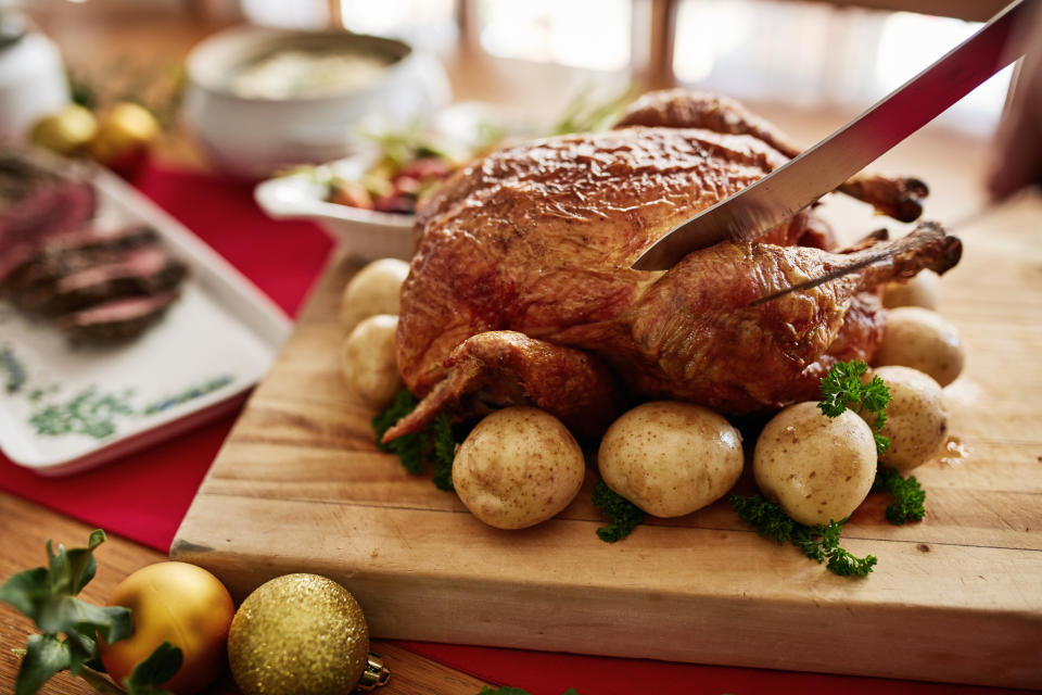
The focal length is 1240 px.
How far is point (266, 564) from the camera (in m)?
0.604
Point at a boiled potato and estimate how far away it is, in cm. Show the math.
Location: (671, 457)
Endpoints: (597, 457), (744, 457)
Size in pixels = 744 − 597 = 147 px
True size ≈ 7.0 cm
Depth = focal length × true size / size in pixels = 1240 × 7.0 / 147 = 59.0 cm
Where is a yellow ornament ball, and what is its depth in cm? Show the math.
Location: (124, 133)
Endpoints: (91, 155), (151, 112)
Size in pixels = √((151 − 91)² + (155 − 112)²) = 74 px
True size ≈ 5.9 cm
Depth = focal length × true size / size in pixels = 1240 × 5.9 / 74 = 98.9 cm
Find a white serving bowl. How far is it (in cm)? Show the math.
Location: (301, 116)
Endpoints: (183, 112), (448, 86)
Size in pixels = √((448 − 183)² + (112 − 86)²) = 266 px
True size ≈ 20.1 cm
Depth = focal length × true size / size in pixels = 1240 × 20.1 / 266 = 93.7 cm
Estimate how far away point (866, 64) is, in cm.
117.1
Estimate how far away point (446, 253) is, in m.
0.633
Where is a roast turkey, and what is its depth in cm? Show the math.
Location: (619, 321)
Endpoints: (402, 300), (957, 243)
Size in pixels = √((957 − 402)² + (300 − 243)²) = 558 px
True size ≈ 27.9 cm
Depth = focal length × true size / size in pixels = 1240 × 27.9 / 558 = 62.0 cm
